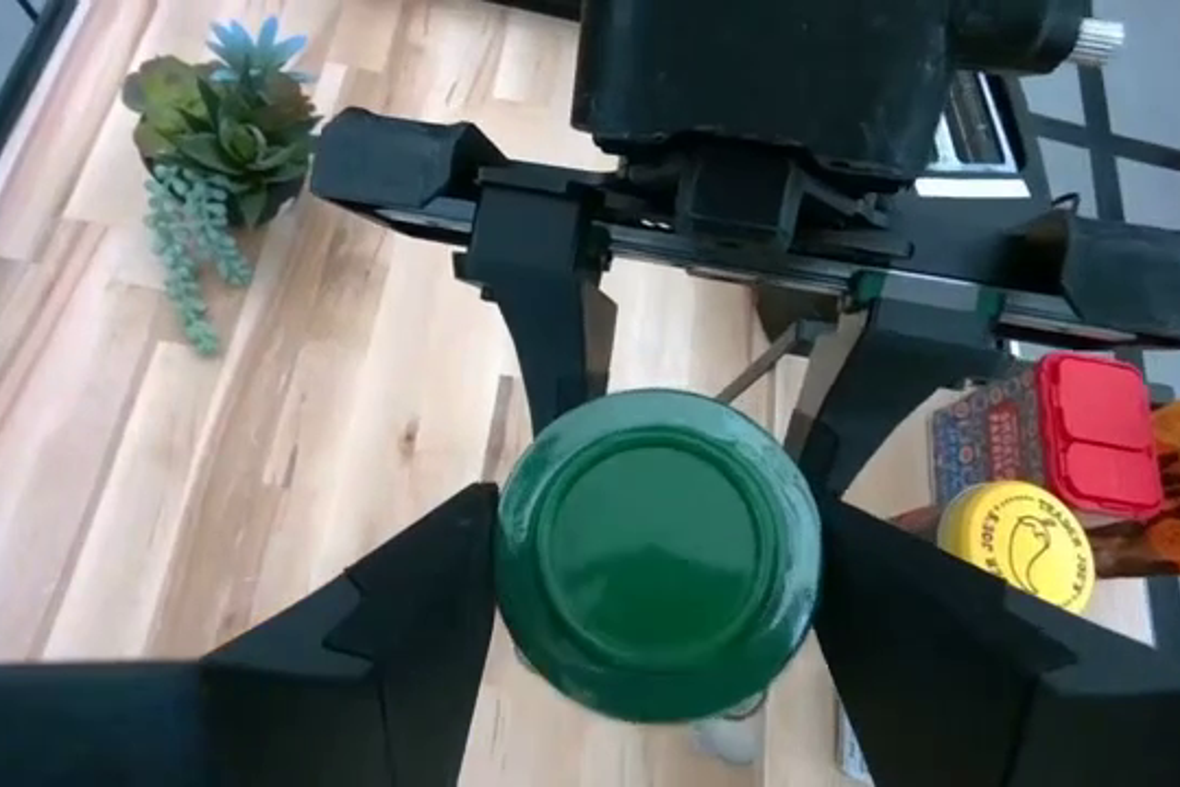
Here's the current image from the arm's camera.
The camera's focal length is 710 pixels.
checking depth order, the green lid or the yellow-lidded jar nearer the camera?
a. the yellow-lidded jar b. the green lid

b

The green lid less wide than 0.08 m?
a. No b. Yes

b

The green lid near <658, 538> is how far from the yellow-lidded jar near <1008, 527>?
a. 0.188 m b. 0.096 m c. 0.368 m

a

